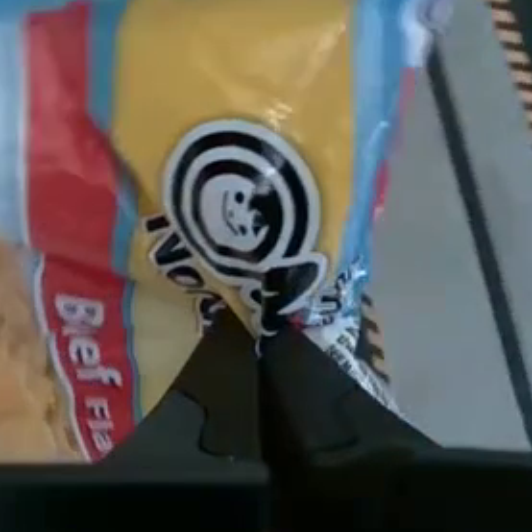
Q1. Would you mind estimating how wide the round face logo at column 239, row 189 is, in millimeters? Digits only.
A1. 22

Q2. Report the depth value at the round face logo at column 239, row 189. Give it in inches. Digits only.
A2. 3

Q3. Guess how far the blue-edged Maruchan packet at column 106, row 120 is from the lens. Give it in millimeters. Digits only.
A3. 92

